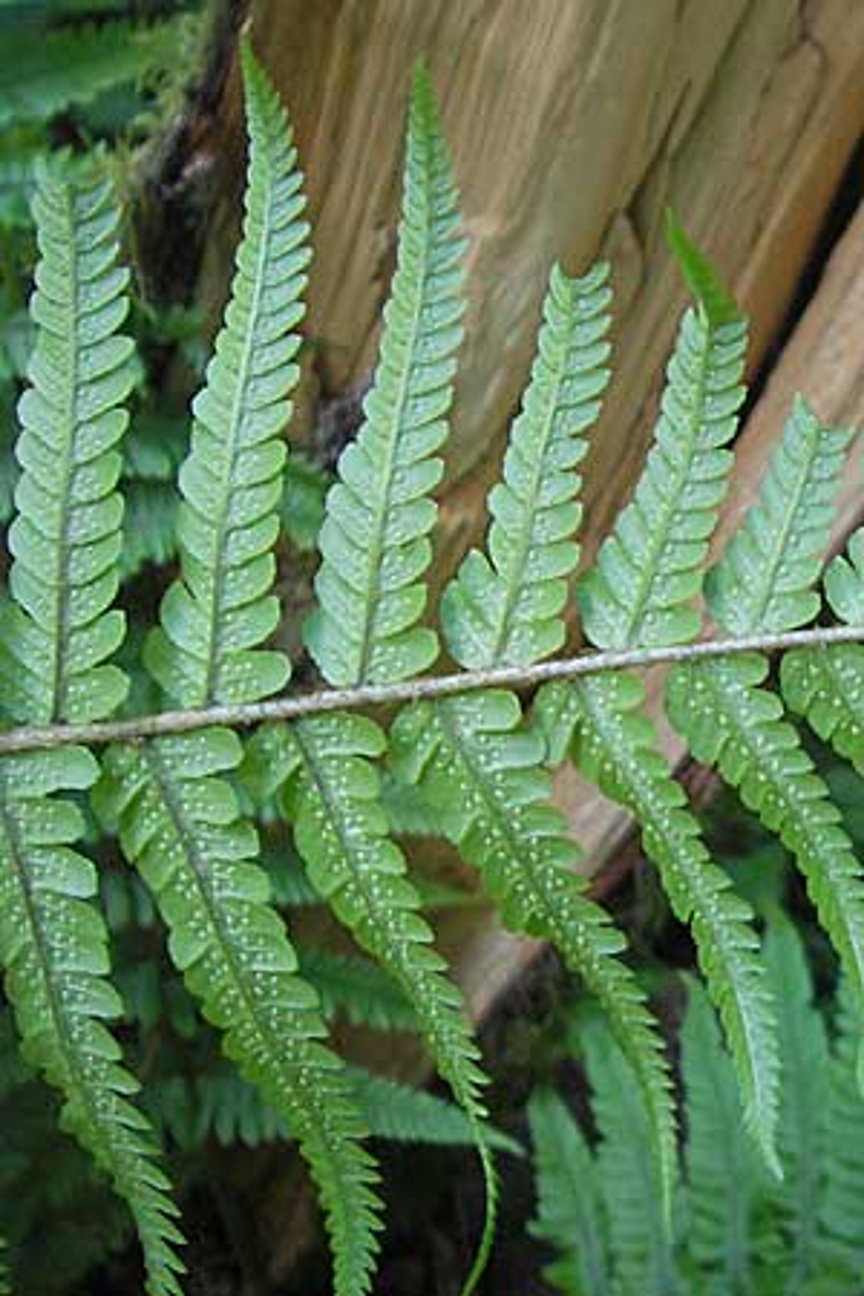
[request] Can you tell me which is farther away, point (672, 439) or point (159, 433)?
[reply] Point (159, 433) is further away.
[request] Range to the fern at (522, 632)? A rough figure will do.
[reply] 315 millimetres.
[request] I'd like the distance from the camera to the fern leaflet at (398, 442). A rough figure will do.
[reply] Somewhere near 309 millimetres.
[request] How much distance separates the camera from point (686, 704)? A rough figure will do.
[reply] Approximately 312 millimetres.
